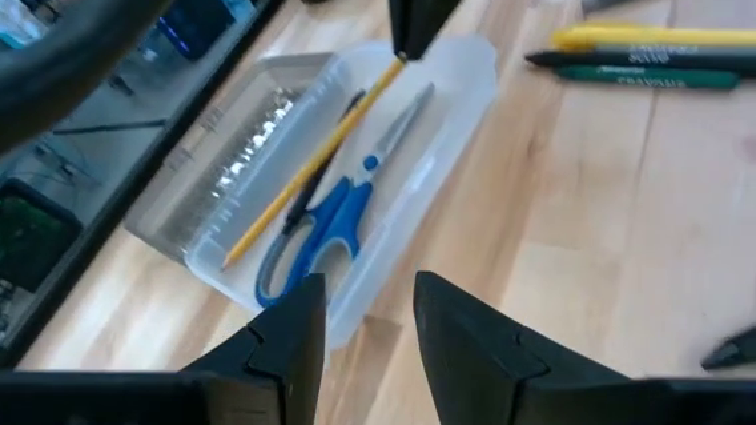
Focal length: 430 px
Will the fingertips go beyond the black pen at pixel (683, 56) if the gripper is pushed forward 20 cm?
Yes

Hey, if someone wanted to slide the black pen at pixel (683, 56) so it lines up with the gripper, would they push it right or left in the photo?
Left

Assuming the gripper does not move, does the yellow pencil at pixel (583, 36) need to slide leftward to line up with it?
Yes

